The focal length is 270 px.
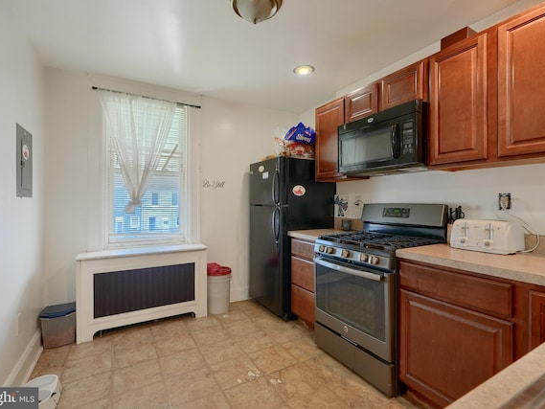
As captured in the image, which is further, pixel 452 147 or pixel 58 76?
pixel 58 76

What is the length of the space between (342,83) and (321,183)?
1079 mm

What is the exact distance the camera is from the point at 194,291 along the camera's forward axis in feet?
9.58

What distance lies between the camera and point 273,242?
2889mm

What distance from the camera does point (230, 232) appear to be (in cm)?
345

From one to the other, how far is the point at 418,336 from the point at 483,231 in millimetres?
741

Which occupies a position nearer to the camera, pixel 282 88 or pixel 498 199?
pixel 498 199

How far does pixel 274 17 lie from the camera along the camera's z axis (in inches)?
73.6

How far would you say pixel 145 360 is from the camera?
2158 mm

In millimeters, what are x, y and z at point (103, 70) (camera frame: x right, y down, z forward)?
(-1622, -1294, 2672)

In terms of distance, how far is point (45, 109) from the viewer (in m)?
2.61

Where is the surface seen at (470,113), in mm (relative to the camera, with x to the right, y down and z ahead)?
(1217, -558, 1644)

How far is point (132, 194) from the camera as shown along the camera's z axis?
2899 millimetres

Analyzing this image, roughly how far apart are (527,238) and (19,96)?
11.3 ft

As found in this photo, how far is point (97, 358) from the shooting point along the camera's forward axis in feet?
7.17

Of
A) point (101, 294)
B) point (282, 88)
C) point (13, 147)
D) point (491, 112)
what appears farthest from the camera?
point (282, 88)

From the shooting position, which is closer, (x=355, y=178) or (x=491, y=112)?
(x=491, y=112)

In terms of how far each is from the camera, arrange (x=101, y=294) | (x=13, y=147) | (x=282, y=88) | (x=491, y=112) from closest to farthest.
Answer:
(x=491, y=112) < (x=13, y=147) < (x=101, y=294) < (x=282, y=88)

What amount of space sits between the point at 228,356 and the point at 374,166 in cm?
191

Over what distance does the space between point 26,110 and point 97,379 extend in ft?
6.61

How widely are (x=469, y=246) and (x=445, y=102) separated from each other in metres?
0.94

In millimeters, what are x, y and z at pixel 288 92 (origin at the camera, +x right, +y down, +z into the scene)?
(191, -1288, 3131)

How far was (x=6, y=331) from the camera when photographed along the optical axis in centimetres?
171
